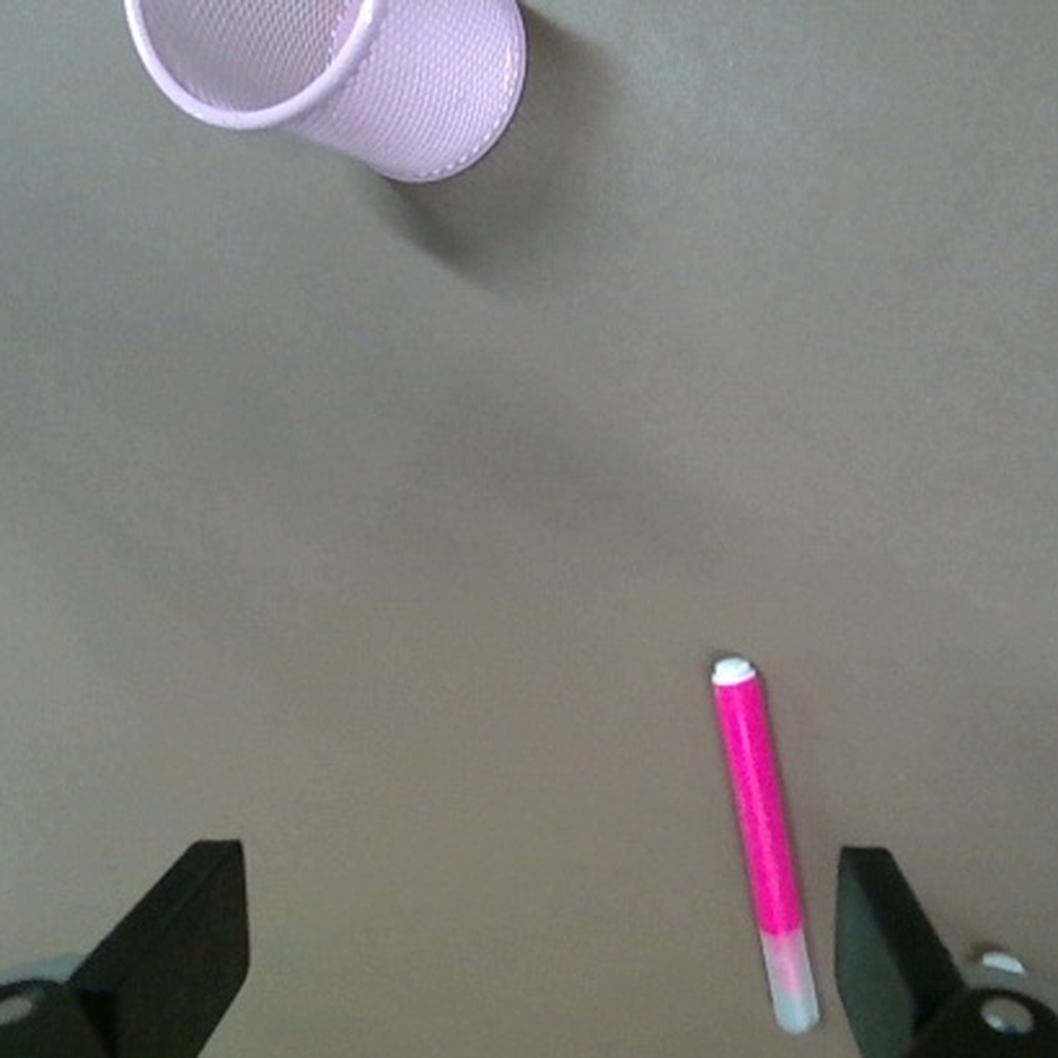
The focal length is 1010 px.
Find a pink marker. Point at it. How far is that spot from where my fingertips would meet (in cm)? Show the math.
Where the fingertips would meet: at (542, 906), depth ≈ 16.4 cm
Pink marker: at (766, 844), depth ≈ 34.5 cm
Ahead = object depth - fingertip depth = 34.5 - 16.4 = 18.1 cm
Right of the fingertips ≈ 6.6 cm
Down from the fingertips ≈ 4.7 cm
Distance = sqrt(ahead^2 + right^2 + down^2) = sqrt(18.1^2 + 6.6^2 + 4.7^2) = 19.8 cm
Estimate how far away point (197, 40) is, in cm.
31.0
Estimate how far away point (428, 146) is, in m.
0.327
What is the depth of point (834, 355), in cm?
32.8
